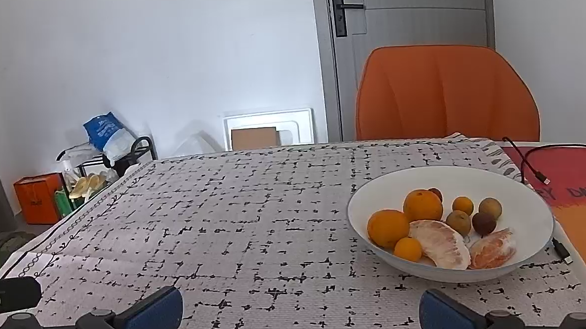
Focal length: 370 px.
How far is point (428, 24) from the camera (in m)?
1.565
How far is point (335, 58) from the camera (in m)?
1.707
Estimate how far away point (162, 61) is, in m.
1.816
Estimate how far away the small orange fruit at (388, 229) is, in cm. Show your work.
Real size ~ 3.8 cm
Edges: (367, 229), (408, 229)
Apparent size = 408 - 367 = 41 px
Depth = focal length * real size / apparent size = 370 * 3.8 / 41 = 34.3 cm
